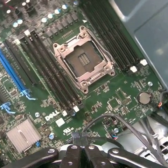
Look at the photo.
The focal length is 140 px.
**Question:** How far away does the open processor socket seen at column 85, row 59 sit from the point where this was shot, in cm? Number only.
**Answer:** 24.1

**Question:** Does the gap between the lens and the surface at column 131, row 84 exceed 12 cm? (yes/no)
**Answer:** Yes.

**Question:** Quick one: depth of the surface at column 121, row 79, in cm? Number only.
**Answer:** 24.8

